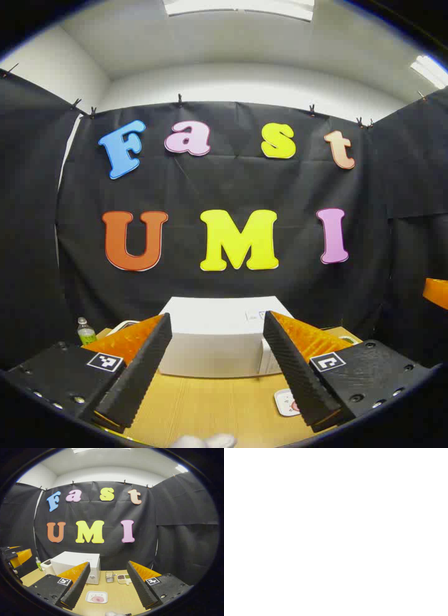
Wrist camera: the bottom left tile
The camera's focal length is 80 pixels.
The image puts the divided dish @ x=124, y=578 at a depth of 58.0 centimeters.
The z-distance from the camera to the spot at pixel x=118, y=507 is 91.4 centimeters.
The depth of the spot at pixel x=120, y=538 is 90.9 centimeters.
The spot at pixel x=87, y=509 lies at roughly 86.9 centimeters from the camera.
